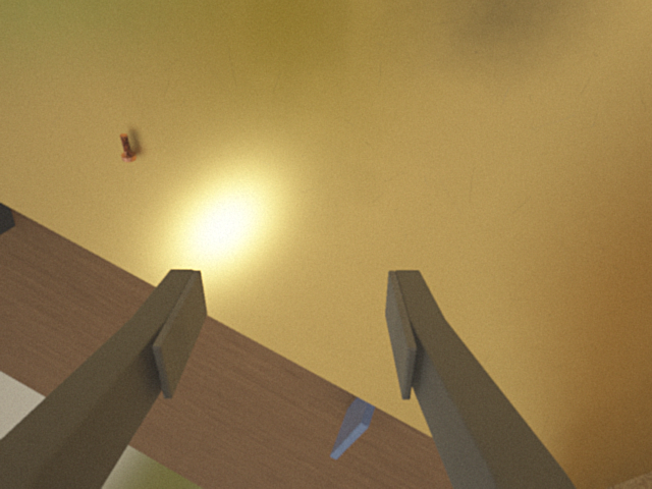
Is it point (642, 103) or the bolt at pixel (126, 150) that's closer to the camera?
point (642, 103)
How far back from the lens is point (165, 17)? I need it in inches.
approximately 10.7 in
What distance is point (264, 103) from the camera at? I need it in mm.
approximately 282 mm
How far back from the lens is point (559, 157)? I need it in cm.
approximately 23.4 cm
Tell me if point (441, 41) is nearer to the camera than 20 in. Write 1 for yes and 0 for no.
1
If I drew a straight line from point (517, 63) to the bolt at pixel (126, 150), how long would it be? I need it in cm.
approximately 29.1 cm
